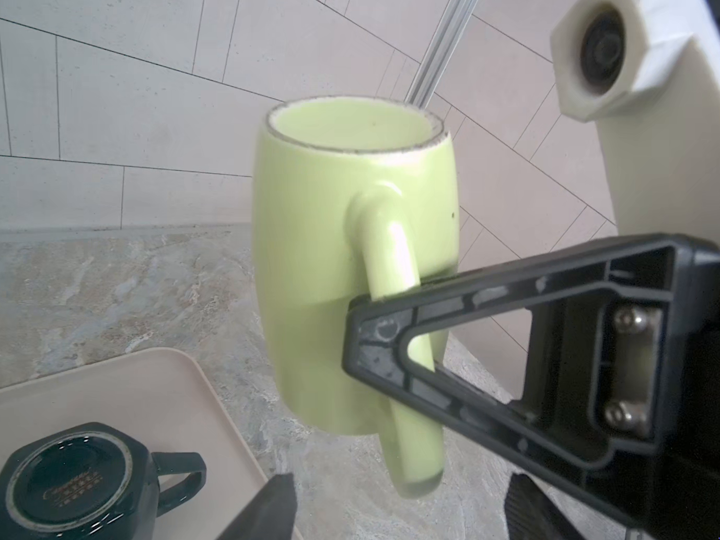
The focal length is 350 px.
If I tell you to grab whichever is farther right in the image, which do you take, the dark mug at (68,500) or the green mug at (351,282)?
The green mug.
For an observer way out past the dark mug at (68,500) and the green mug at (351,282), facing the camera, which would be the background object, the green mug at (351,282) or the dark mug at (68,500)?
The green mug.
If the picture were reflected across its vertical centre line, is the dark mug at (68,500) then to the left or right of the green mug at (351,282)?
Right.
